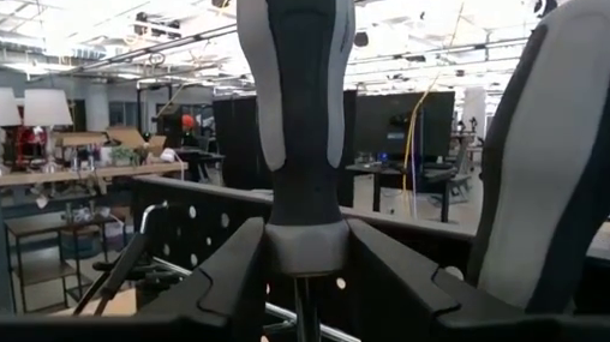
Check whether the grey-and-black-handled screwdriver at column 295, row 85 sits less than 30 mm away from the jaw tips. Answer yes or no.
no
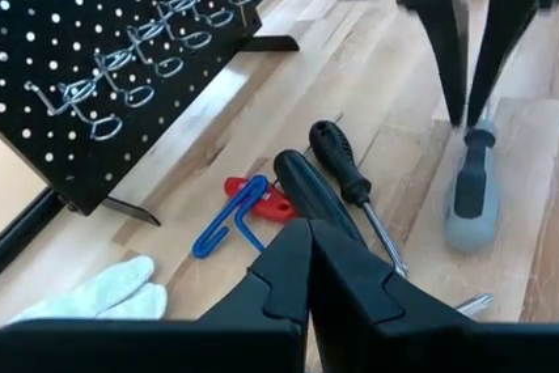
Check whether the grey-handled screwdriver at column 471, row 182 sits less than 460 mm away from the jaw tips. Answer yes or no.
yes
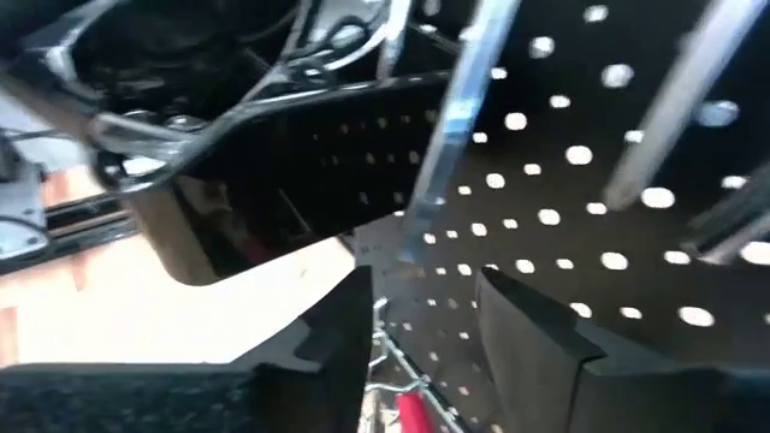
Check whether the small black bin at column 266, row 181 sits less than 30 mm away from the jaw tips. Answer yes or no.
no
